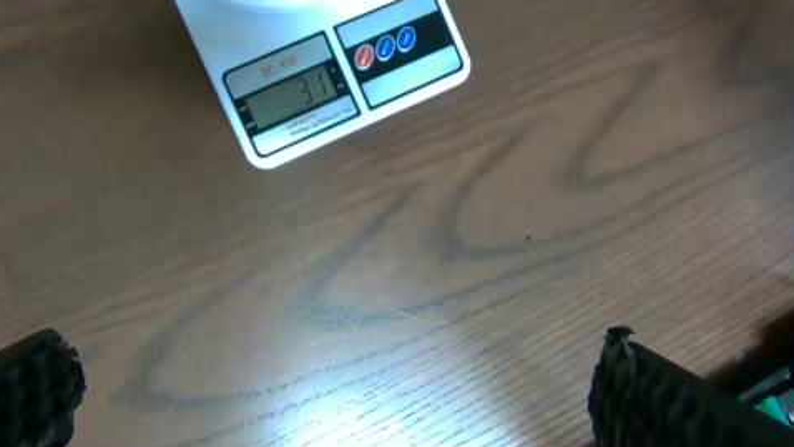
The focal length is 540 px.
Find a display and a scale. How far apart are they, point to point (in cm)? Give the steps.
Display: at (301, 93), depth ≈ 32.4 cm
Scale: at (328, 40), depth ≈ 32.5 cm
Difference across the image ≈ 3.6 cm
Depth difference = 32.5 - 32.4 = 0.1 cm
Total distance = √(difference across the image² + depth difference²) = √(3.6² + 0.1²) = 3.6 cm
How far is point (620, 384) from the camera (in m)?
0.088
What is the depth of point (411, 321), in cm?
33.3
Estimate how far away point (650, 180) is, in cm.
36.0
